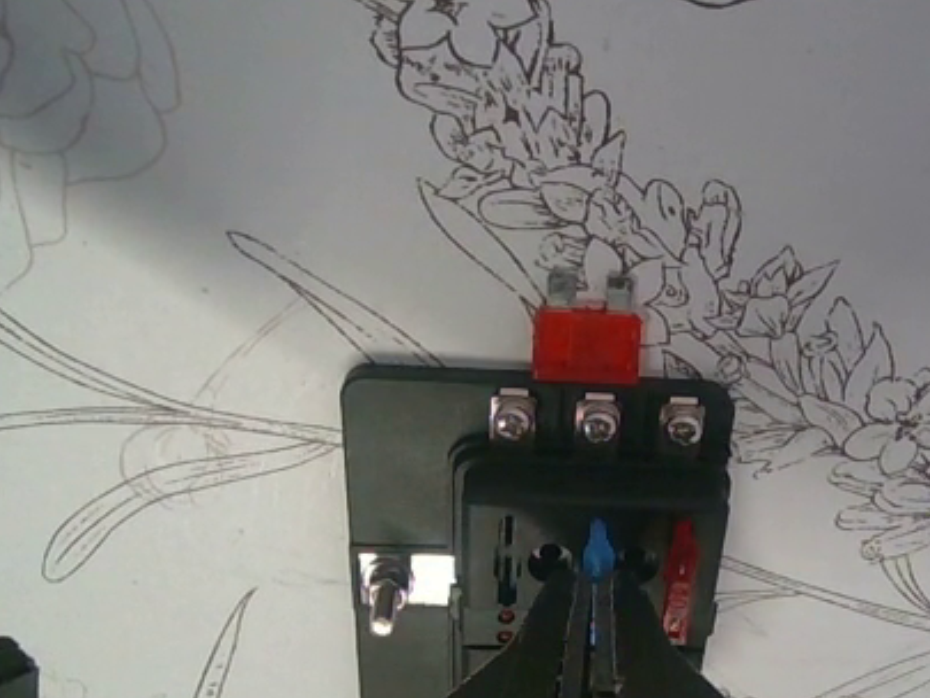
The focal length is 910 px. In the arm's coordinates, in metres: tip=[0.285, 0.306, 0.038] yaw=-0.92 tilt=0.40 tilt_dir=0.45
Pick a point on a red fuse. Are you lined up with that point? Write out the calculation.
Red fuse: pixel (582, 343)
Going straight down, the gripper lands at: (564, 553)
Error right in the image ~ 0.005 m
Error up in the image ~ 0.033 m
Image right, in the arm's axes = (cos(yaw), sin(yaw)) = (cos(-0.92), sin(-0.92)) = (0.606, -0.796)
Image up, in the arm's axes = (-sin(yaw), cos(yaw)) = (0.796, 0.606)
Move = error right * image right + error up * image up = 0.005 * (0.606, -0.796) + 0.033 * (0.796, 0.606) = (0.029, 0.016) m
Target = tip + move = (0.285, 0.306) + (0.029, 0.016) = (0.314, 0.322) m
Length of the move = sqrt(0.029**2 + 0.016**2) = 0.033 m
Lined up (within 0.02 m)? 0.033 >= 0.02, so no
